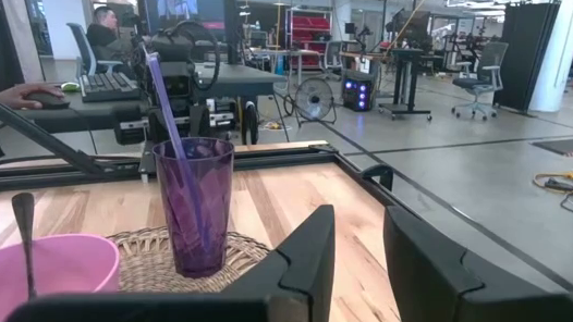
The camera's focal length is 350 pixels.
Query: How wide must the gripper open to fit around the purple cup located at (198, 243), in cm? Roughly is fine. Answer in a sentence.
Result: Side to side, the width of the purple cup located at (198, 243) is about 7 centimeters.
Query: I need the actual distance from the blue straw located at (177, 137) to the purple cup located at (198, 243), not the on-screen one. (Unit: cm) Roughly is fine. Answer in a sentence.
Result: A straight line from the blue straw located at (177, 137) to the purple cup located at (198, 243) would be 12 centimeters long.
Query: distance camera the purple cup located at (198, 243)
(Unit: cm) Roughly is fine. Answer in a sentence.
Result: The depth of the purple cup located at (198, 243) is 40 centimeters.
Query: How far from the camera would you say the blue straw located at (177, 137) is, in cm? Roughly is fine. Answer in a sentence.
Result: The z-distance from the camera to the blue straw located at (177, 137) is 37 centimeters.
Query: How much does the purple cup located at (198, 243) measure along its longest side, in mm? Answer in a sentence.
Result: In real life, the purple cup located at (198, 243) is about 166 millimeters long.
